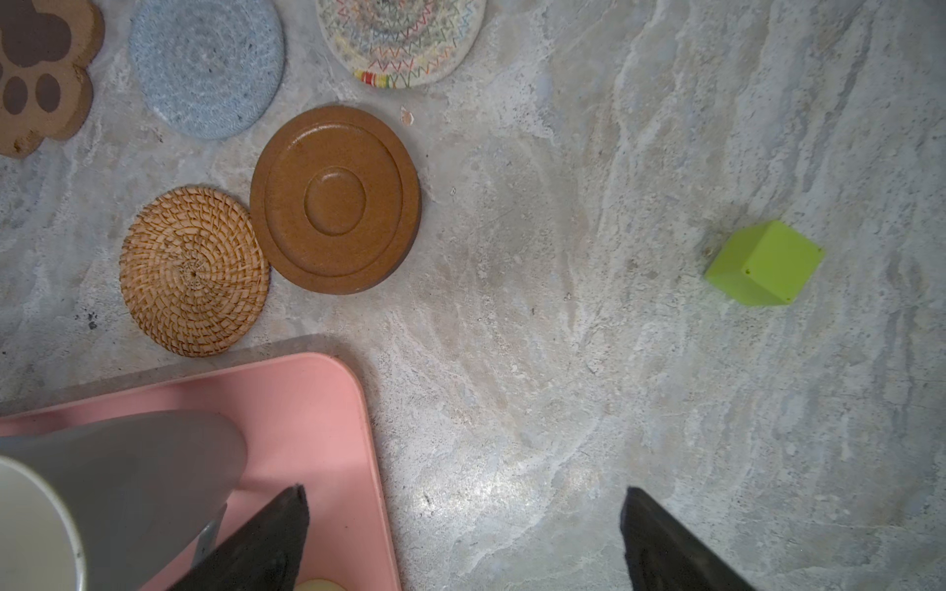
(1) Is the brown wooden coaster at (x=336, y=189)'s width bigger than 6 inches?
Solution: No.
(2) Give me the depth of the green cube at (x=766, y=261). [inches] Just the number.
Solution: 6.6
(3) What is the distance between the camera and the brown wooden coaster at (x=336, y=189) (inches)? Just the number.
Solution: 8.4
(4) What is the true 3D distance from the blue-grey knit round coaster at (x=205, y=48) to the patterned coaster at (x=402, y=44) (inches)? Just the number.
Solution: 5.4
